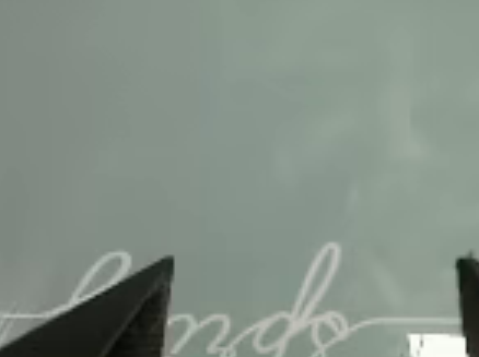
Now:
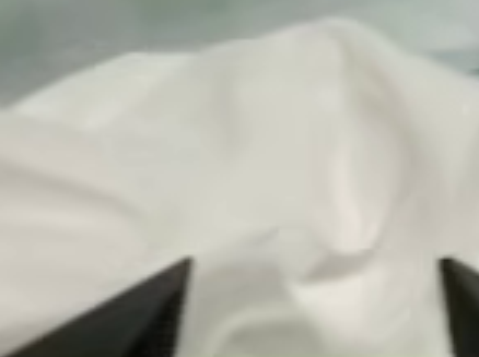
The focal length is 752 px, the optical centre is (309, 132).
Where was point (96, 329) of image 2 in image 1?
on the gripper
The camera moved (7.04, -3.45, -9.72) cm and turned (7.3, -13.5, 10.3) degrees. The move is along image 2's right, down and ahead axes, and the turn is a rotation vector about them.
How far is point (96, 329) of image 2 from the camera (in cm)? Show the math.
Same point in image 1: it moves with the camera, so can't triangulate
Depth ≈ 14.7 cm
